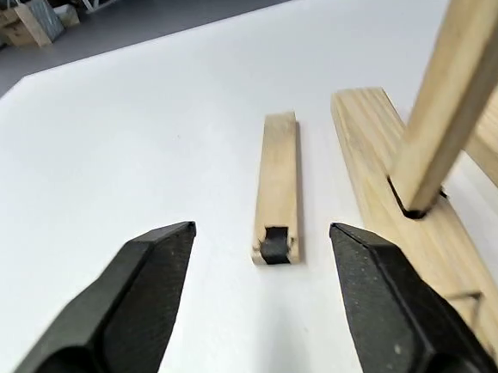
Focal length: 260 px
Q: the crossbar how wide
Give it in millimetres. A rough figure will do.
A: About 26 mm
